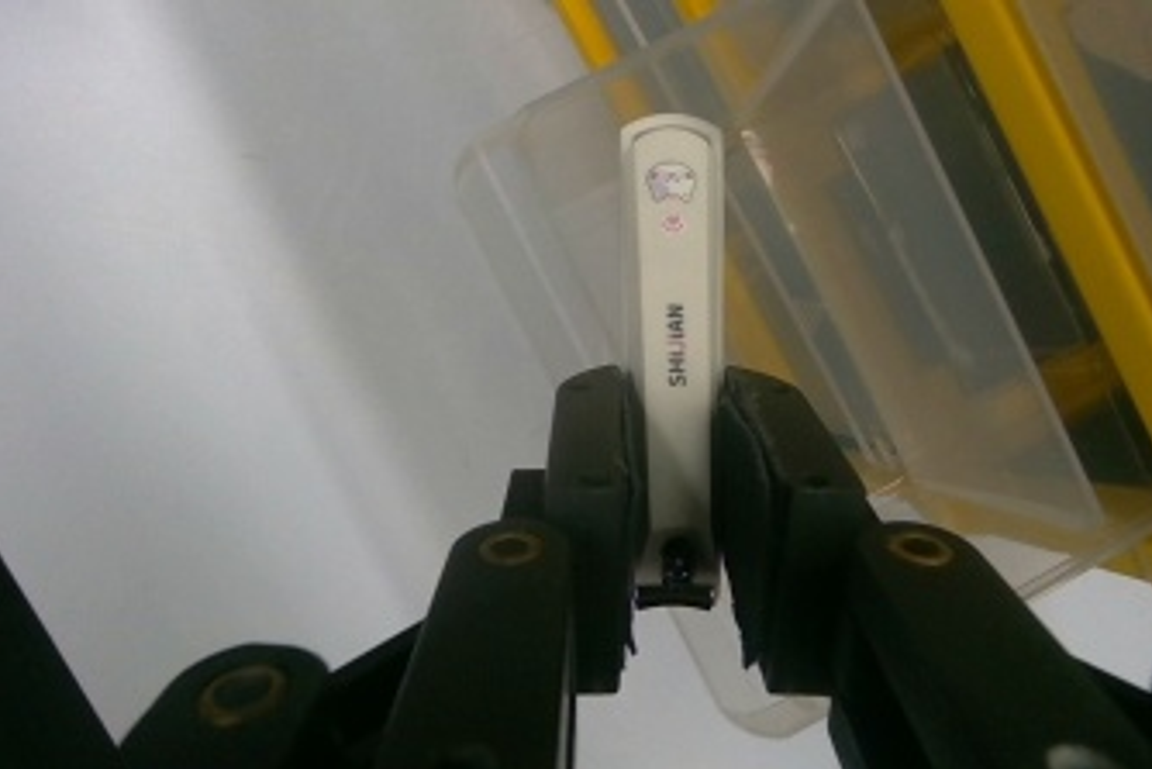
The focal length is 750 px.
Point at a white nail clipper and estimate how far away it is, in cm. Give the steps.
Pixel: (667, 143)
Edge pixels: (672, 115), (672, 601)
Size in pixels = 601 - 115 = 486 px
Physical size: about 6.3 cm
Distance = focal length * physical size / size in pixels = 750 * 6.3 / 486 = 9.7 cm
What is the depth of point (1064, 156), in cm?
11.9
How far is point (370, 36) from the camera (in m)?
0.311
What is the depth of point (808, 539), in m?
0.077
